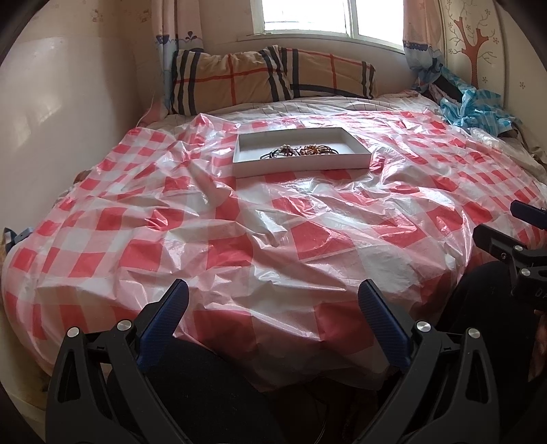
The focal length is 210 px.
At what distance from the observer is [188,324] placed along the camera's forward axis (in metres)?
0.17

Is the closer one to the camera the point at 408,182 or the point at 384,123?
the point at 408,182

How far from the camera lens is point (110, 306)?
0.16 metres

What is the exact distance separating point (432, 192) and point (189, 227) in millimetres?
417

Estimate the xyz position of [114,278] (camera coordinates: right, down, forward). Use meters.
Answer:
(-0.177, 0.063, 0.181)

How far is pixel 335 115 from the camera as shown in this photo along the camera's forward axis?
766 mm

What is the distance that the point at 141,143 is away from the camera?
2.111ft

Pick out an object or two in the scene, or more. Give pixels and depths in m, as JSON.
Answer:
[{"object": "tan plaid pillow", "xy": [274, 77], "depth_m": 0.909}, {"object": "crinkled red-and-white checked plastic sheet", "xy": [239, 239], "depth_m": 0.252}, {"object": "shallow white rectangular cardboard tray", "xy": [301, 164], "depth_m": 0.405}]

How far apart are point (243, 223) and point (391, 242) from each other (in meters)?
0.18

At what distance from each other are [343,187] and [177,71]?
3.471ft

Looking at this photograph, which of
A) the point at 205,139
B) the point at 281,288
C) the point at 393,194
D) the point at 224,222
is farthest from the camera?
the point at 205,139

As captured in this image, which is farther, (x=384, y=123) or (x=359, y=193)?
(x=384, y=123)

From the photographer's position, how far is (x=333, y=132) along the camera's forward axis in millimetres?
534

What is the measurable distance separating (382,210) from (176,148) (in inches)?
22.39

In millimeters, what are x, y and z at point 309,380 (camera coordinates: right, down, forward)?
(41, 173, 179)

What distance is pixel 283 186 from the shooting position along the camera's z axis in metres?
0.37

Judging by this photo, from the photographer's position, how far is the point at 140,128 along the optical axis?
26.22 inches

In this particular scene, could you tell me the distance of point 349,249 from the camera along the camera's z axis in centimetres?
19.9
